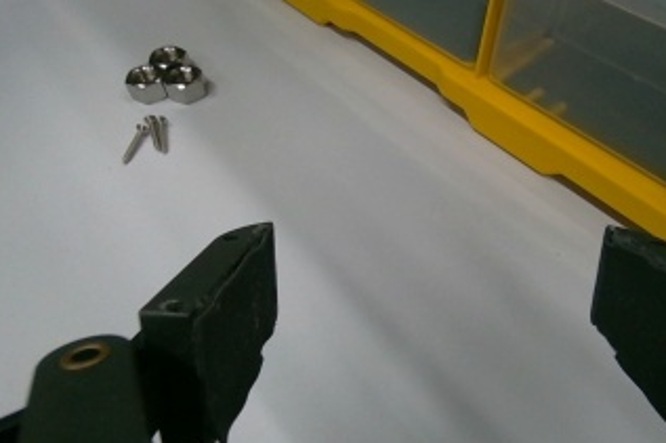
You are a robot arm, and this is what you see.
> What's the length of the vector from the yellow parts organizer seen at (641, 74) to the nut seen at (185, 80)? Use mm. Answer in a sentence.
A string stretched from the yellow parts organizer seen at (641, 74) to the nut seen at (185, 80) would measure 233 millimetres.
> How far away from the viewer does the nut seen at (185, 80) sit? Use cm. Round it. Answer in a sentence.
In this image, the depth of the nut seen at (185, 80) is roughly 26 centimetres.
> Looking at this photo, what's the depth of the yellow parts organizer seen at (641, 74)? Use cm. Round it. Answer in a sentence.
The depth of the yellow parts organizer seen at (641, 74) is 19 centimetres.
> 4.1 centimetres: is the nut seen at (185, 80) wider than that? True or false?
False
